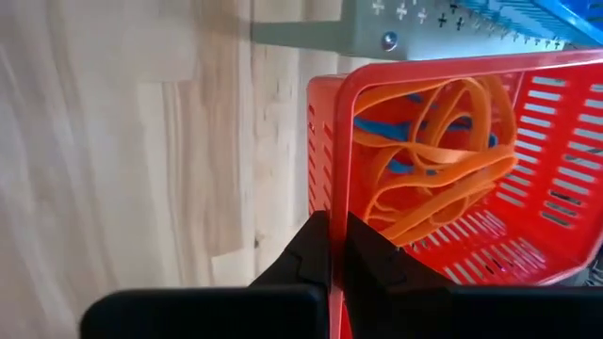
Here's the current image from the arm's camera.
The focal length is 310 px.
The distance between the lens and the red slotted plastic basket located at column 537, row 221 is 0.189 meters.
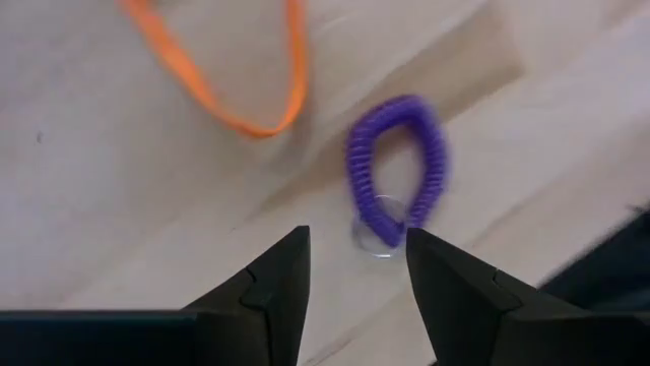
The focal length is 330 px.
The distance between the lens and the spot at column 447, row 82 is 0.123 meters.
